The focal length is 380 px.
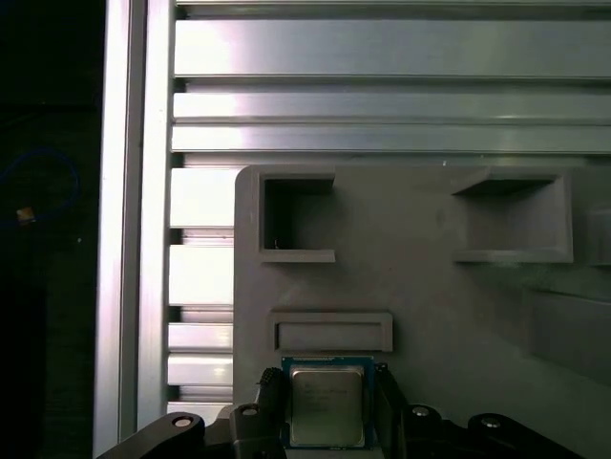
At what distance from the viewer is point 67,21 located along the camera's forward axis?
1.09 meters

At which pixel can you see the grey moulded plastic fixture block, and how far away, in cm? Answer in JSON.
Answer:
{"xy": [429, 287], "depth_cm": 18.5}

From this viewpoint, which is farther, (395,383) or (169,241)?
(169,241)

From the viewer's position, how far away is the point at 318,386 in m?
0.14

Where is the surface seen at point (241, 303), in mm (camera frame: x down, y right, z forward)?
(34, -32, 186)

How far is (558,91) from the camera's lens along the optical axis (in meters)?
0.20

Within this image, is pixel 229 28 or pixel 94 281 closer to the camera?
pixel 229 28

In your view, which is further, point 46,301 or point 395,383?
point 46,301

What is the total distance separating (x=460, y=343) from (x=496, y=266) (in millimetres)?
42

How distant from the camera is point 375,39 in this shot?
0.654 feet

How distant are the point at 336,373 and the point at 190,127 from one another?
5.60 inches

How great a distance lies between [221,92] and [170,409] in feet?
0.55

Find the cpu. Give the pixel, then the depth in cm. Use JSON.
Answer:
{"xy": [327, 406], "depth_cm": 14.4}

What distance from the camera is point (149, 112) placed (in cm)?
19.9

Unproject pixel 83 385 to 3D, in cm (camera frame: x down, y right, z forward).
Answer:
(41.7, -61.1, 102.7)

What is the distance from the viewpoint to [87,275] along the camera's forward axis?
1047 mm

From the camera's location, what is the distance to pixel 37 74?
3.548 feet

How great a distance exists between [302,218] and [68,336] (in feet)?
3.65

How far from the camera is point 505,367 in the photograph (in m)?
0.18
